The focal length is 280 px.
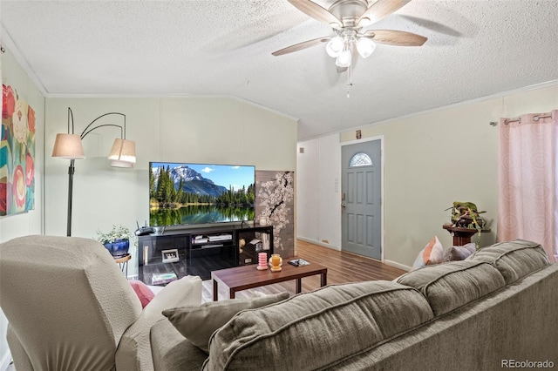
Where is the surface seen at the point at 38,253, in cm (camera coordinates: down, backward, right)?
(25, -101, -86)

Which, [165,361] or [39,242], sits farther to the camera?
[39,242]

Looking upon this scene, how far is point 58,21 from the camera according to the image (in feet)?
6.42

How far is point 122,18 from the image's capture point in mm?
1984

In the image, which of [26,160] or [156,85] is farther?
[156,85]

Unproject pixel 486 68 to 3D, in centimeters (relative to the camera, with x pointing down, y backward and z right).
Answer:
(-109, -260, 193)

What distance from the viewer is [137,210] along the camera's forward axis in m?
3.63

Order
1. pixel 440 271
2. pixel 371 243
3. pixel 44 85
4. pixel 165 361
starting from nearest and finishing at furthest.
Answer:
1. pixel 165 361
2. pixel 440 271
3. pixel 44 85
4. pixel 371 243

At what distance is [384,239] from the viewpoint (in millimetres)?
4285

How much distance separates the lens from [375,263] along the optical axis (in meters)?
4.28

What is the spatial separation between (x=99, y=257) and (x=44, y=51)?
231 centimetres

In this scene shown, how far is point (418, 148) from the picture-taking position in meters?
3.82

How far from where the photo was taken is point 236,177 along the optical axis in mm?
3979

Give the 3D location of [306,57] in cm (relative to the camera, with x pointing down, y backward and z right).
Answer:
(-126, -277, 27)

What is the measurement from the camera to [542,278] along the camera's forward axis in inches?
48.6

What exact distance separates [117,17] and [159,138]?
1929 millimetres

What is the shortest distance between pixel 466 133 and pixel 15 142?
437 centimetres

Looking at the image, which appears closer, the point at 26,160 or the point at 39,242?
the point at 39,242

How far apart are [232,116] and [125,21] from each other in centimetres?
220

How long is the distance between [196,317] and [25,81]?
300 centimetres

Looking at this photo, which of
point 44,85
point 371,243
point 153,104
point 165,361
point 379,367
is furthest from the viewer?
point 371,243

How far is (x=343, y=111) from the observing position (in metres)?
4.15

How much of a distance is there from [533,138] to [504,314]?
8.18 feet
